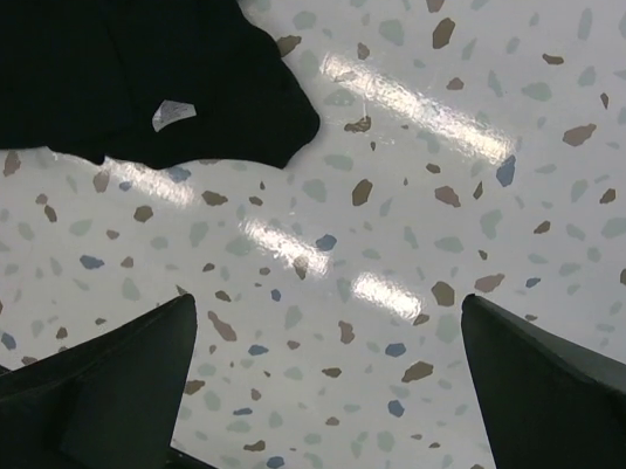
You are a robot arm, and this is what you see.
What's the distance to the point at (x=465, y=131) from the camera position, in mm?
317
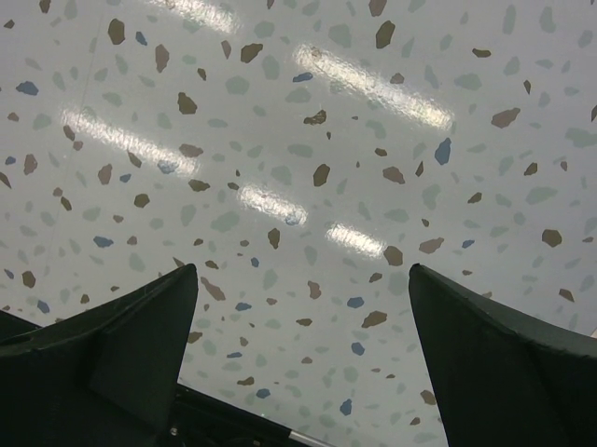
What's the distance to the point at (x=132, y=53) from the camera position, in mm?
298
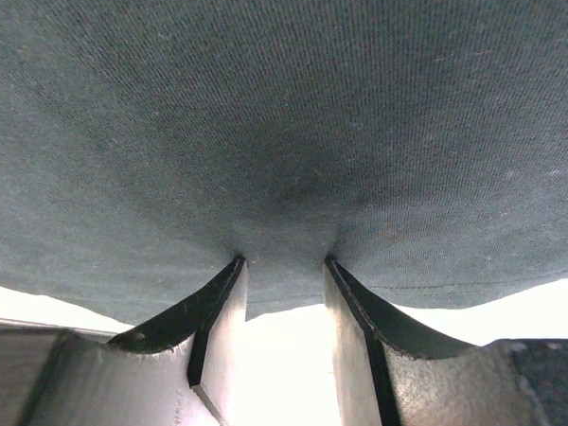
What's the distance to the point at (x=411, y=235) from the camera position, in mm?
124
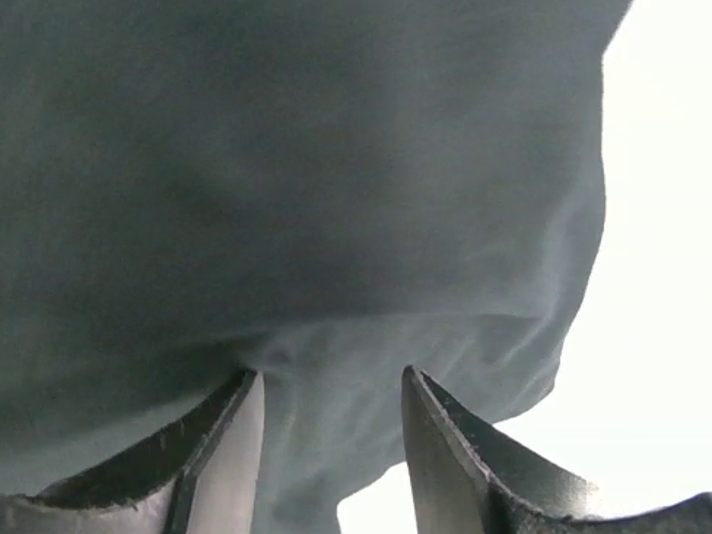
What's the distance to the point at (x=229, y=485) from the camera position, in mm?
89
